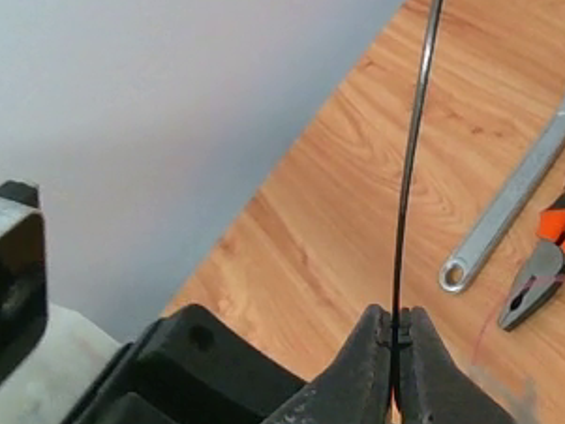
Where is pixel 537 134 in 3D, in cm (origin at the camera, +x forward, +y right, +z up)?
(53.7, 19.4, 6.0)

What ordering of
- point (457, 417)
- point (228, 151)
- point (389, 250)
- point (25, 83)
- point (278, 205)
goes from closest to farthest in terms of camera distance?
point (457, 417), point (389, 250), point (25, 83), point (278, 205), point (228, 151)

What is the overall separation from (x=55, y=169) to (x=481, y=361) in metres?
0.416

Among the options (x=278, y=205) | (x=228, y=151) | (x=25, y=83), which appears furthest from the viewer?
(x=228, y=151)

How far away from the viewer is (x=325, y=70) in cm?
75.1

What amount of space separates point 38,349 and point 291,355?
447mm

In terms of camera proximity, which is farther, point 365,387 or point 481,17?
point 481,17

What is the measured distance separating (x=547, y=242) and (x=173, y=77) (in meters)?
0.377

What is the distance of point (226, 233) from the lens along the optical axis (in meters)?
0.748

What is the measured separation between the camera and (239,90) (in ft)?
2.382

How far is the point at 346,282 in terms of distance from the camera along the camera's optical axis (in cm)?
61.3

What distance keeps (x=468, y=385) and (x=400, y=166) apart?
20.88 inches

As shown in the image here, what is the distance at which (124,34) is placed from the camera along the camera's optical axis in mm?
652

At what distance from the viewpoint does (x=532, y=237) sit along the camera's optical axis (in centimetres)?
50.5

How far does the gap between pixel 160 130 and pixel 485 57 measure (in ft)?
1.014

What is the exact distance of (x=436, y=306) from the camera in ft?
1.775

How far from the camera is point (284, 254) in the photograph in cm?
67.7

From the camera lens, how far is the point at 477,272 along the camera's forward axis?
52.5 cm

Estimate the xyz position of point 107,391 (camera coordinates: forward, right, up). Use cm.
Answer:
(18.0, -4.0, -4.2)

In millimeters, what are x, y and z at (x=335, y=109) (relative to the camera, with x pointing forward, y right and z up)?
(707, 52, 98)

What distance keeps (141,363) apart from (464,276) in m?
0.382

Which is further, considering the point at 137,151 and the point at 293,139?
the point at 293,139

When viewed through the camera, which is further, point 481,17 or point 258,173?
point 258,173
